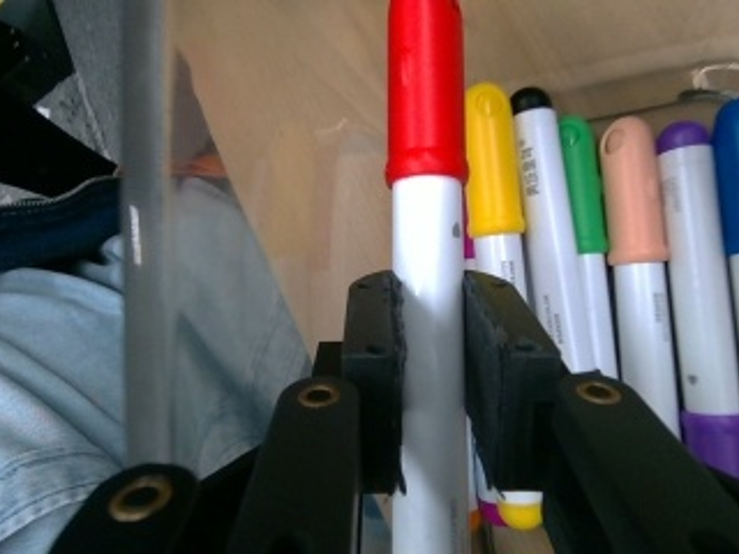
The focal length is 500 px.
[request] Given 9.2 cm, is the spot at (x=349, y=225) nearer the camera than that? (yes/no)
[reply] No
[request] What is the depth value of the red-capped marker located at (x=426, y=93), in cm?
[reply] 9.5 cm
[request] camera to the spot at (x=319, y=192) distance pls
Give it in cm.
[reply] 21.5 cm
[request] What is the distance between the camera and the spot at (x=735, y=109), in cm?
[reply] 14.4 cm
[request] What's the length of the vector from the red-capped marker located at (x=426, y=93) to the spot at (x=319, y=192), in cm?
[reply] 12.4 cm
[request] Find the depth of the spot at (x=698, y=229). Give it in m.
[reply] 0.146 m
